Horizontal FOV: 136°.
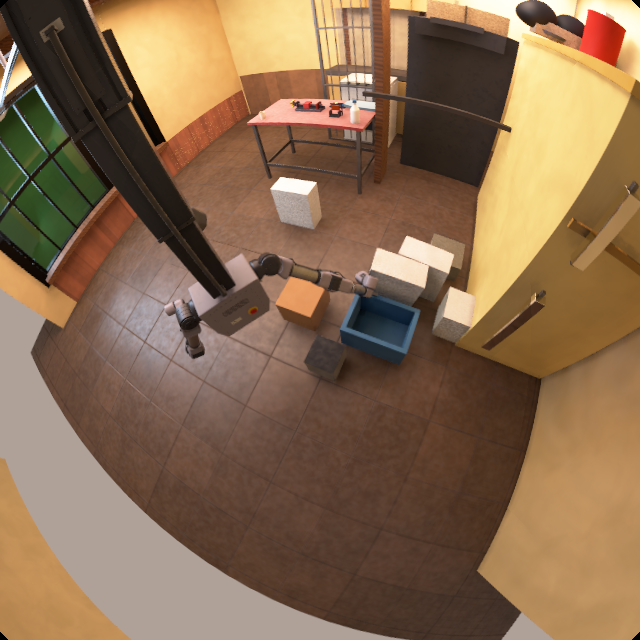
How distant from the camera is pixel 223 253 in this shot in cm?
240.3

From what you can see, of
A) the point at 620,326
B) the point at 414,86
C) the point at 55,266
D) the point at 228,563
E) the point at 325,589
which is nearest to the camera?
the point at 620,326

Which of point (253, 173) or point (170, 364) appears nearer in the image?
point (170, 364)

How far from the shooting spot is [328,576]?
121.6cm

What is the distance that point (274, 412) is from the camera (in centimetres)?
175.1

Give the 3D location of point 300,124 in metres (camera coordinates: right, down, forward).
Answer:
(-0.176, -1.761, 1.980)

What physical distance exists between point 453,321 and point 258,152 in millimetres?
3285

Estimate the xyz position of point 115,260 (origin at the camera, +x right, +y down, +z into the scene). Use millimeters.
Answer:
(-2583, -752, 2661)

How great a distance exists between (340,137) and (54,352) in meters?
4.78

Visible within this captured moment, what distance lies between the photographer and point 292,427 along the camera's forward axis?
66.80 inches

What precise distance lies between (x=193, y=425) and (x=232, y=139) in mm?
4100

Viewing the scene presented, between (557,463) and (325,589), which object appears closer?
(557,463)

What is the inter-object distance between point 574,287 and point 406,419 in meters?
1.28

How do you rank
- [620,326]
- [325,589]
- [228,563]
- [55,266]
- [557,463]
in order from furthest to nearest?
[55,266]
[228,563]
[325,589]
[557,463]
[620,326]

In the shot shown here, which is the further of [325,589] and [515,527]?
[325,589]

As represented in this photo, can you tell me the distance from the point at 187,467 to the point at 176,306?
1.20 metres

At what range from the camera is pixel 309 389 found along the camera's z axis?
179.4 cm

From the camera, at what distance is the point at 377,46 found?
124.8 centimetres

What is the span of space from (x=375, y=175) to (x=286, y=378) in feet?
7.16

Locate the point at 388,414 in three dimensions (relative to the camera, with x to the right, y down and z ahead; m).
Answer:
(0.451, 0.623, 1.662)

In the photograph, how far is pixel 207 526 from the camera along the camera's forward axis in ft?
4.67

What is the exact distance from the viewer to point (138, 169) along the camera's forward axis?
0.47 m

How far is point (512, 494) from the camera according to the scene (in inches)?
50.09
